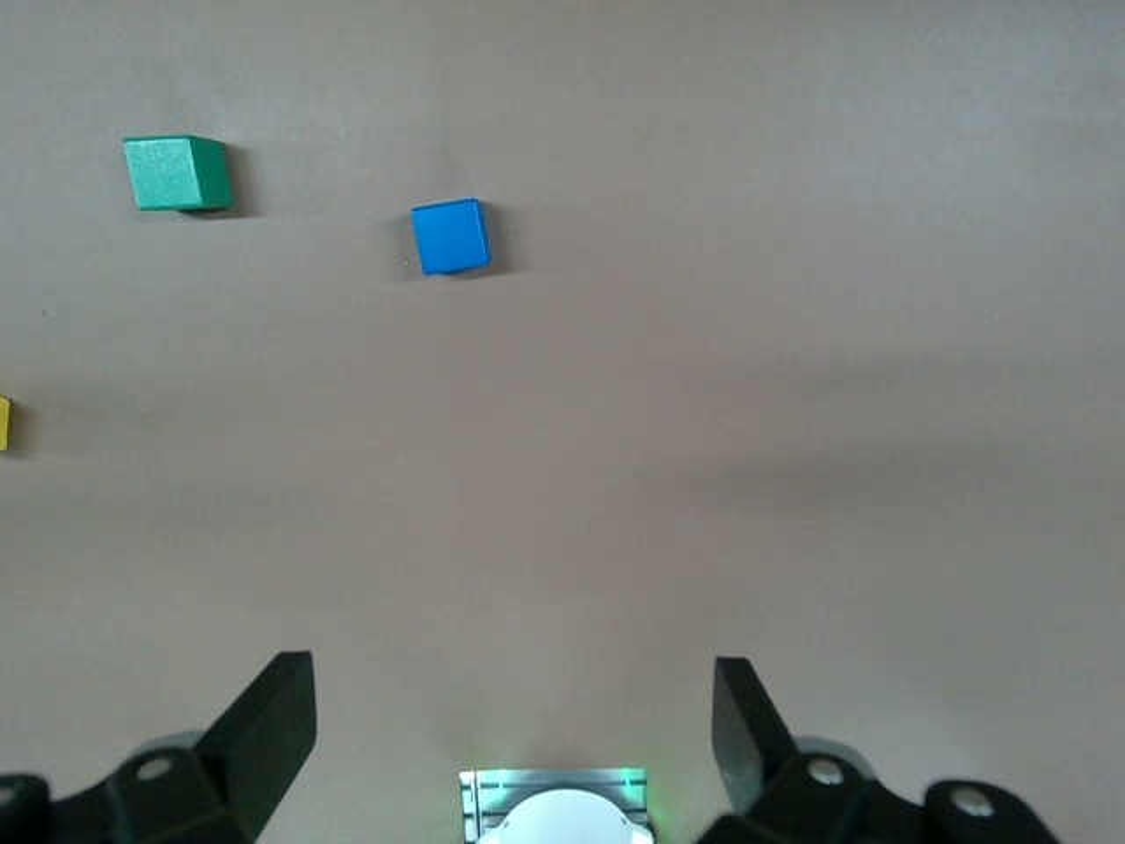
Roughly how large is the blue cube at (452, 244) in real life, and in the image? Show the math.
Physical size ≈ 5.1 cm
Edge pixels: (445, 202), (457, 271)
Size in pixels = sqrt((457 - 445)^2 + (271 - 202)^2) = 70 px
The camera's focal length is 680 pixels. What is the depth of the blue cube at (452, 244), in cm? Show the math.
Depth = focal length * physical size / size in pixels = 680 * 5.1 / 70 = 49.5 cm
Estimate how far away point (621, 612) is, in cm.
65.5
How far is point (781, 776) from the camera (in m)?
0.106
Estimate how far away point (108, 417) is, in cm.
59.2
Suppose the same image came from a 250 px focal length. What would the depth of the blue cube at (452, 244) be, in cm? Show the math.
Depth = focal length * physical size / size in pixels = 250 * 5.1 / 70 = 18.2 cm
